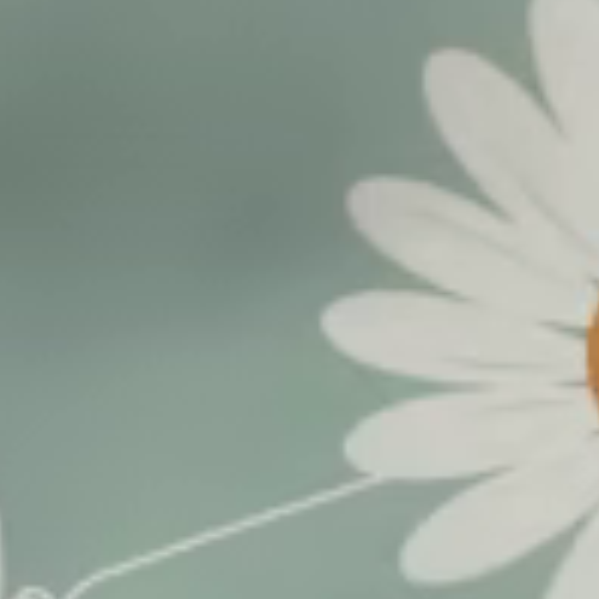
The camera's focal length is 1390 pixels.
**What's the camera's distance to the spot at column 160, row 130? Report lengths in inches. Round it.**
9 inches

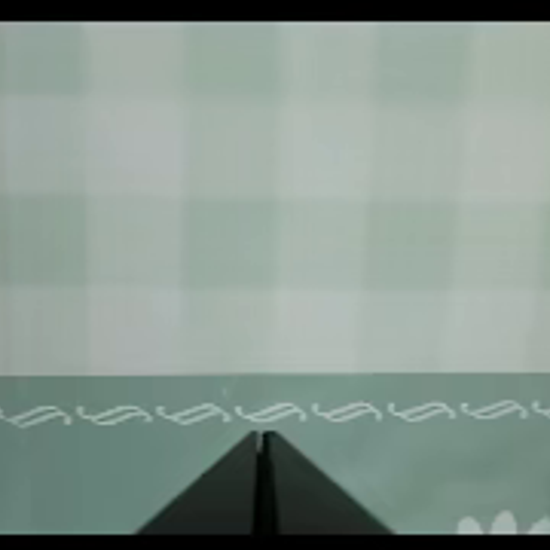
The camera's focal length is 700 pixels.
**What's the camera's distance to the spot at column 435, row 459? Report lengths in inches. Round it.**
13 inches

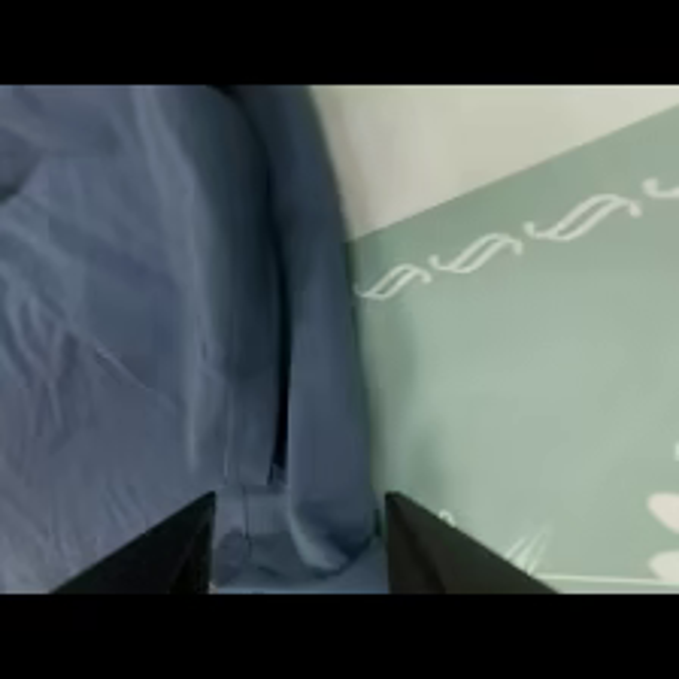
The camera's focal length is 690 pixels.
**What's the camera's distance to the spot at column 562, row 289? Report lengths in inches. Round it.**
8 inches

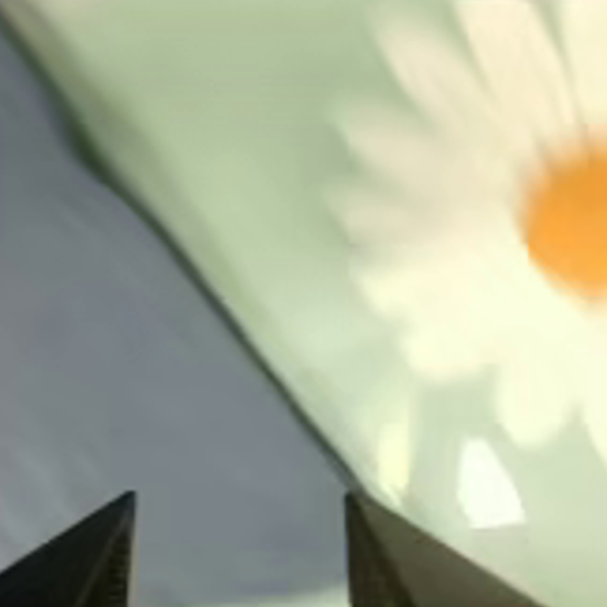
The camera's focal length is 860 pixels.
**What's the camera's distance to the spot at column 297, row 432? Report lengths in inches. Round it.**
10 inches

